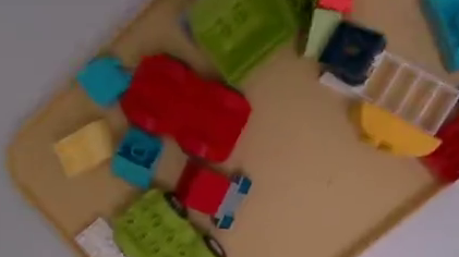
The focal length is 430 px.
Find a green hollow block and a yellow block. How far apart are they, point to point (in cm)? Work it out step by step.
Green hollow block: at (241, 22), depth ≈ 32.0 cm
Yellow block: at (83, 148), depth ≈ 35.2 cm
Difference in the image plane ≈ 15.7 cm
Depth difference = 35.2 − 32.0 = 3.2 cm
Straight-line distance = √(difference in the image plane² + depth difference²) = √(15.7² + 3.2²) = 16.0 cm
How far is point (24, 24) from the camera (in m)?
0.363
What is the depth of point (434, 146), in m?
0.310
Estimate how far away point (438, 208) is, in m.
0.347
